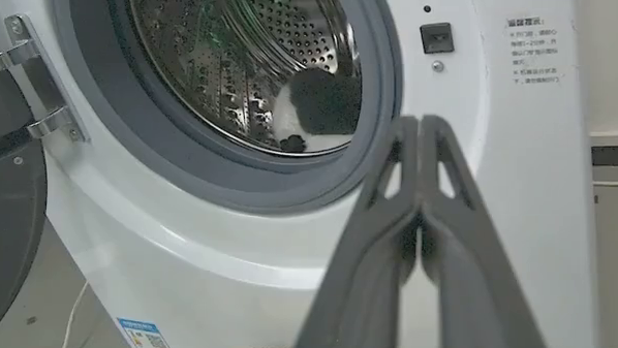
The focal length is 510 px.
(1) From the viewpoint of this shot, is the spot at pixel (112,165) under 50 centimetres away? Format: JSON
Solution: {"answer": false}
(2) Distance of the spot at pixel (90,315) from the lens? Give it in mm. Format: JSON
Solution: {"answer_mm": 1026}
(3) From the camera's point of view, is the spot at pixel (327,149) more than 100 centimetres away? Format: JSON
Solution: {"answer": false}
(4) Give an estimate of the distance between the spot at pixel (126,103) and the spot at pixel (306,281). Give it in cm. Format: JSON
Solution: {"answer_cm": 26.1}
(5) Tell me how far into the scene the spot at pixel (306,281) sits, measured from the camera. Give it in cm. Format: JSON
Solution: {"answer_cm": 54.9}
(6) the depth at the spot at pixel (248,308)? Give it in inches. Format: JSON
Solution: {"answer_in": 24.1}
